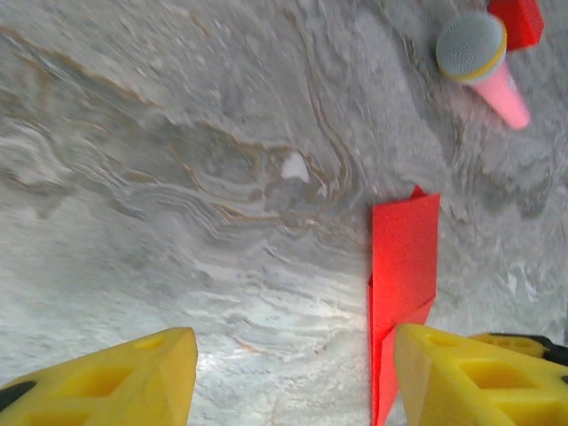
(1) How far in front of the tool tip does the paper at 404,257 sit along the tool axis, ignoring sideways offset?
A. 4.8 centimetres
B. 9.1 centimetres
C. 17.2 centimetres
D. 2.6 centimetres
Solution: C
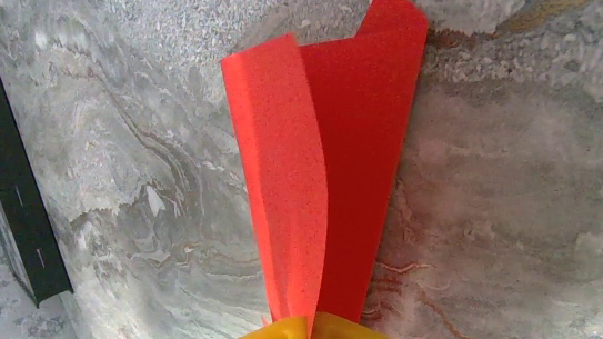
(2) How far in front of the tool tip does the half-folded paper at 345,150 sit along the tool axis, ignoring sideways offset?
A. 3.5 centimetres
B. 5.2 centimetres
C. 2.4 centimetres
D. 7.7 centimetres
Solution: A
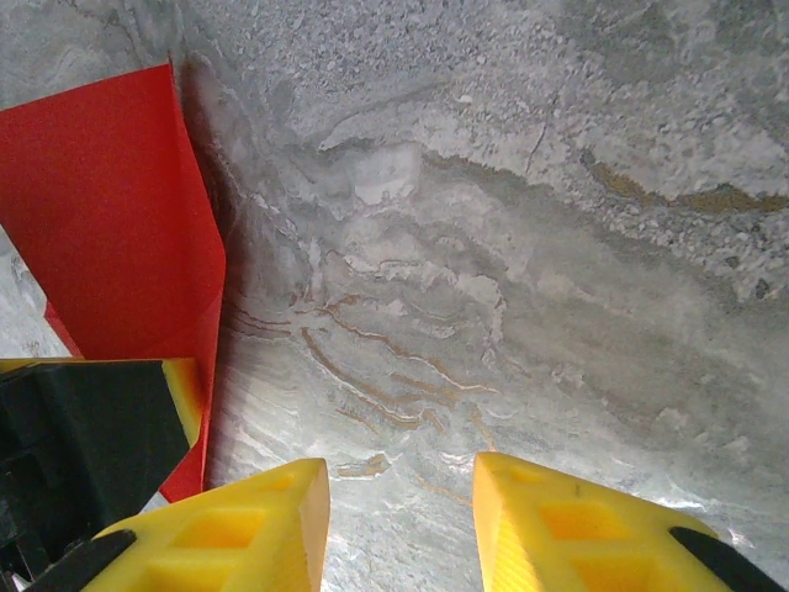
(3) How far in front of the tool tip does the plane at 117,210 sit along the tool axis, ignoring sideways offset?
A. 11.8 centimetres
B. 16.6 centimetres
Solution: A
